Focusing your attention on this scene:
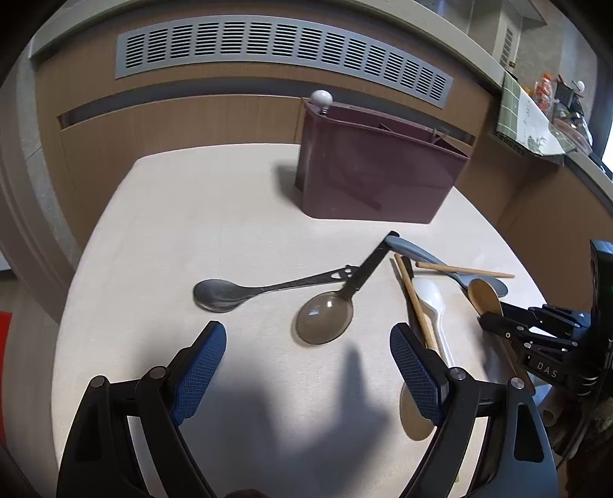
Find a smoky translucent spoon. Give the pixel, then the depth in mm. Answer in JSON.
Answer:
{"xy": [326, 316], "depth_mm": 160}

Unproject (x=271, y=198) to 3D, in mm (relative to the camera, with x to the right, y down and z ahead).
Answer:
(-40, -68, 255)

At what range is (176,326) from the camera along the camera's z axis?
0.453ft

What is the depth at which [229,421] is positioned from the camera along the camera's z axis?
0.106 meters

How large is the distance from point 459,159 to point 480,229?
0.573 ft

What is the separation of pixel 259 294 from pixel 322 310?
0.154 ft

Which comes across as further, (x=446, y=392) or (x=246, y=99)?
(x=246, y=99)

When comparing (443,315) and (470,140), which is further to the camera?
(470,140)

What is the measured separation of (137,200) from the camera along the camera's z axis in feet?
0.711

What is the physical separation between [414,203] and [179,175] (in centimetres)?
29.5

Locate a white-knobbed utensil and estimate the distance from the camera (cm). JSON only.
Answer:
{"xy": [321, 99], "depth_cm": 19.5}

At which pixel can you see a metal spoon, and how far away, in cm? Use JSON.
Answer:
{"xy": [222, 295], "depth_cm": 16.1}

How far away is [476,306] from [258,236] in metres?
0.229

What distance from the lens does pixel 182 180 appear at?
0.833ft

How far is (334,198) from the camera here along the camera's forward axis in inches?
8.91

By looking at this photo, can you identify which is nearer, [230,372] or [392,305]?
[230,372]

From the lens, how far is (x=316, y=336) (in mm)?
152

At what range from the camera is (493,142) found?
432mm

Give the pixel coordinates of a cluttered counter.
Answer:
(544, 115)

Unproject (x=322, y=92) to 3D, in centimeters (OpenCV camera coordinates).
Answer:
(1.5, -16.7, 19.4)

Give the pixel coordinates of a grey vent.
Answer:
(284,50)

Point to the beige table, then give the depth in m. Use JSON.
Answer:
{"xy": [192, 215], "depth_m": 0.215}

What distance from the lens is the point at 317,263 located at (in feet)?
0.657
